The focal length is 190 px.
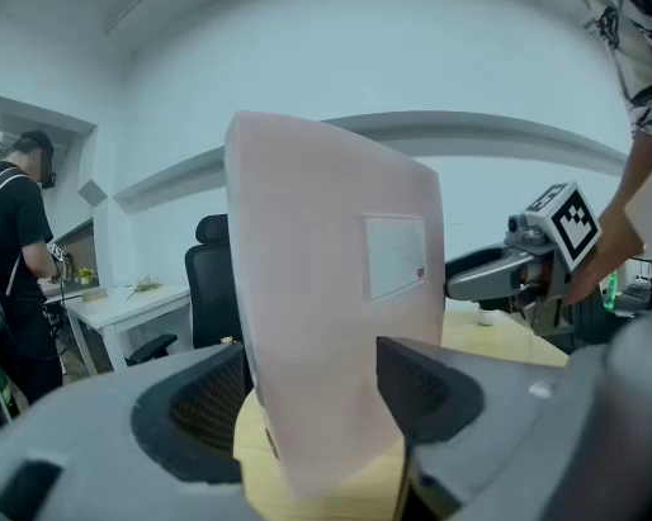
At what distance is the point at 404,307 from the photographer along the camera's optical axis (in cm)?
13.0

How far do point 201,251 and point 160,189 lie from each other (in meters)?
0.70

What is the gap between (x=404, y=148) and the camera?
81.5 centimetres

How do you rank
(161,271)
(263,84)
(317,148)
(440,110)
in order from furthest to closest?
(161,271), (263,84), (440,110), (317,148)

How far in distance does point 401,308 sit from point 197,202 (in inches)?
49.62

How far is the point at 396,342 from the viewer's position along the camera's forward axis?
3.60 inches

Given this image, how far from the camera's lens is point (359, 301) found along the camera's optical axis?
0.11 meters

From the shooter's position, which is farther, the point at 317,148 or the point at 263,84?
the point at 263,84

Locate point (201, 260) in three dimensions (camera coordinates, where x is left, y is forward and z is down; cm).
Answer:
(64.1, 86.5, 0.5)

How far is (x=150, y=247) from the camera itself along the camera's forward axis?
1089 mm

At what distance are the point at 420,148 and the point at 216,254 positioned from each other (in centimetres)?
113.9

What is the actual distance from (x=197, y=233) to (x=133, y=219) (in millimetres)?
942

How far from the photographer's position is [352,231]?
0.10 meters

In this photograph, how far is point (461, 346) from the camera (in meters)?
0.37

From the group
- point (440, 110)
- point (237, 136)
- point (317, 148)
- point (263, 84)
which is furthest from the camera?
point (263, 84)

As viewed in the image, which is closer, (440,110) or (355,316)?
(355,316)

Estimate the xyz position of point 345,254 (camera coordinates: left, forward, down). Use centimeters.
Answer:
(-1.1, 10.3, -0.3)

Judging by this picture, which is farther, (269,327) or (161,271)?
(161,271)

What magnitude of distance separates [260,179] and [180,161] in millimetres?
1176

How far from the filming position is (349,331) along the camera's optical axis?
0.11m

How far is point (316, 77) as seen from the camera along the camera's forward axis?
0.67 m

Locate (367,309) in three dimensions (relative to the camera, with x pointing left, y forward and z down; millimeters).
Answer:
(-25, 113, 29)

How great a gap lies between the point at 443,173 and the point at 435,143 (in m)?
0.15
